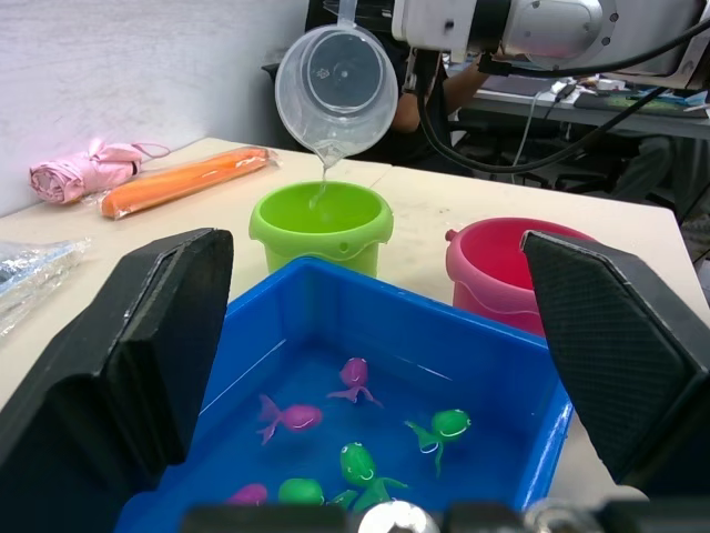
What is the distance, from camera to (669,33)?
0.24m

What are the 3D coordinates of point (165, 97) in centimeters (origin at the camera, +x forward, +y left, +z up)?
(77.5, 33.7, 30.4)

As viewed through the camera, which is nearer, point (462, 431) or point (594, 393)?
point (594, 393)

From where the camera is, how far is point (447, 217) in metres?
0.55

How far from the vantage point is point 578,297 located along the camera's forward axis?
0.08 metres

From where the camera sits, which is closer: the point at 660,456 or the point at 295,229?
the point at 660,456

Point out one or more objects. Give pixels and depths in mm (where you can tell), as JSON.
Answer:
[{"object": "glossy blue tub", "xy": [488, 351], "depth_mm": 245}, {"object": "pink bucket", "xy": [505, 273]}, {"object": "clear plastic cup", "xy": [336, 88]}, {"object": "green bucket", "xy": [322, 227]}]

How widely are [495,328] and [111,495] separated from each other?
0.21 m

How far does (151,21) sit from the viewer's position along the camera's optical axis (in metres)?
0.73

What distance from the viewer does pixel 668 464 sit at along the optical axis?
6.1 cm

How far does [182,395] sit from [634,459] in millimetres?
70

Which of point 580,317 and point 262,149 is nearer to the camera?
point 580,317

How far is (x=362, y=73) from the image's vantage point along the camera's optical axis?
1.059 feet

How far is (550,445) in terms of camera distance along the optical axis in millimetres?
185

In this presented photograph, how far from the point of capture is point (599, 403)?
0.07 m

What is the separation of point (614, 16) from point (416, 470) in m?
0.28

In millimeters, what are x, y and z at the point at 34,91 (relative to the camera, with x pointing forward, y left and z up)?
(598, 443, 243)

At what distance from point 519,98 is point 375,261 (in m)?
0.91
